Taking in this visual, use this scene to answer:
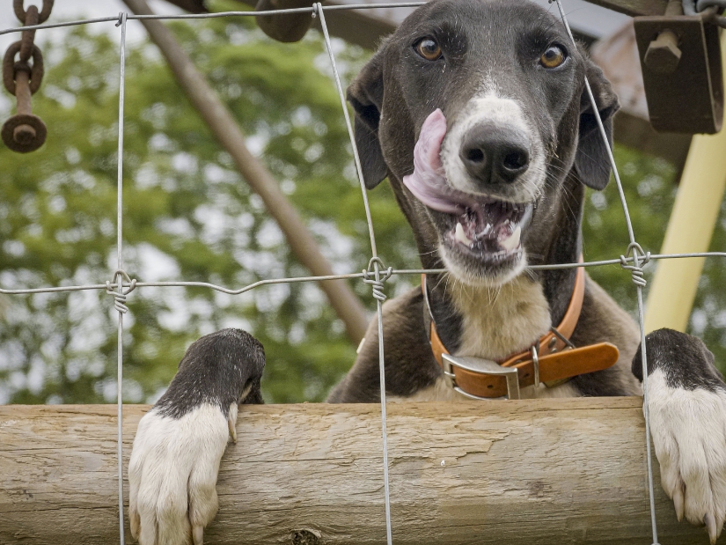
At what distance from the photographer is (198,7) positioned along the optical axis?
403 centimetres

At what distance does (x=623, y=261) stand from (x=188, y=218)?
7656mm

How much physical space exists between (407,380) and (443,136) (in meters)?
0.99

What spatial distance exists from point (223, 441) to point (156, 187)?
7.25m

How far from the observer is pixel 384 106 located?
317cm

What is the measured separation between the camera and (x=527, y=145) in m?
2.32

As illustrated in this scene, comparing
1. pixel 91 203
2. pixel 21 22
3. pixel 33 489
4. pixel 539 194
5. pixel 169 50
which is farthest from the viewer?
pixel 91 203

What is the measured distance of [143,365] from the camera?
8.51m

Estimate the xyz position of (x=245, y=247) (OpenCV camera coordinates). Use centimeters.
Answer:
(-116, -24, 918)

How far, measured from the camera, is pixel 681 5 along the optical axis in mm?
2917

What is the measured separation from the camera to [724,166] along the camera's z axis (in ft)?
12.7

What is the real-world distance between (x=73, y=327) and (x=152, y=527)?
24.2 feet

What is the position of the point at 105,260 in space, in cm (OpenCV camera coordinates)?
(-247, -12, 883)

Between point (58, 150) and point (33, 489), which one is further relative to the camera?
point (58, 150)

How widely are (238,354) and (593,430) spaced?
0.94 meters

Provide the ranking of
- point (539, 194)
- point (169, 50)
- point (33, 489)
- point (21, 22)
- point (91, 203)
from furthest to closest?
point (91, 203)
point (169, 50)
point (21, 22)
point (539, 194)
point (33, 489)

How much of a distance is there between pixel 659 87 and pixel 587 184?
1.30 feet

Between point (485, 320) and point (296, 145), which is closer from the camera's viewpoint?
point (485, 320)

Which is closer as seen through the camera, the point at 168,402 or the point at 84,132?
the point at 168,402

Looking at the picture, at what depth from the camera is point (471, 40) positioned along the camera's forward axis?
2788 millimetres

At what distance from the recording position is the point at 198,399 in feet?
6.83

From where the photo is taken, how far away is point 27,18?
2.93 m

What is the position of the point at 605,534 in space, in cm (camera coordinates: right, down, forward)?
(47, 51, 180)
